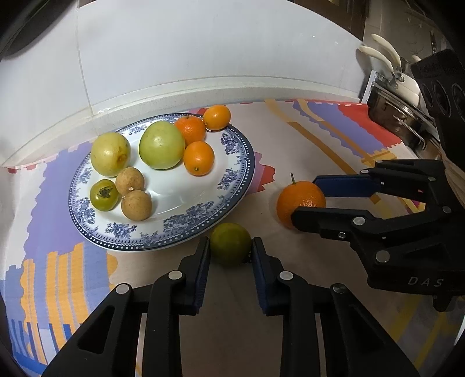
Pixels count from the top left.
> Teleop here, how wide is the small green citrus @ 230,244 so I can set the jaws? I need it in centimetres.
3
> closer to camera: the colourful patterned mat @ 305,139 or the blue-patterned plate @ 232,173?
blue-patterned plate
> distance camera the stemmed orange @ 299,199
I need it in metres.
0.12
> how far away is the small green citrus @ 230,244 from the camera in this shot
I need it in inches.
4
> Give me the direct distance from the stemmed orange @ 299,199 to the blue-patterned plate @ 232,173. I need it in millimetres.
72
